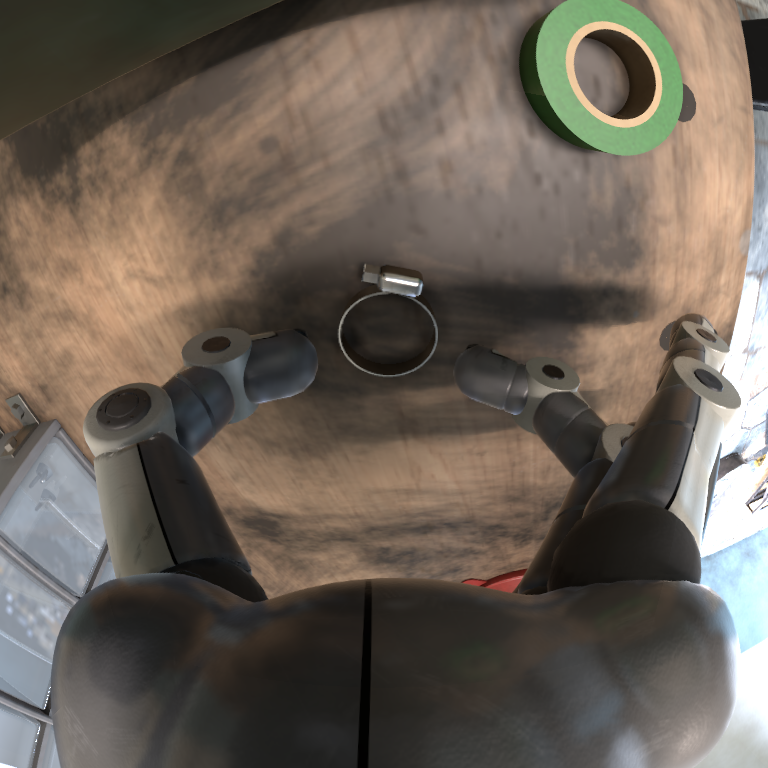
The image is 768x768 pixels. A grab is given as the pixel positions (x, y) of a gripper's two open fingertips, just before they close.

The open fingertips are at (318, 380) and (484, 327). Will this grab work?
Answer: Yes

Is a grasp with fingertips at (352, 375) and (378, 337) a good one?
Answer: Yes

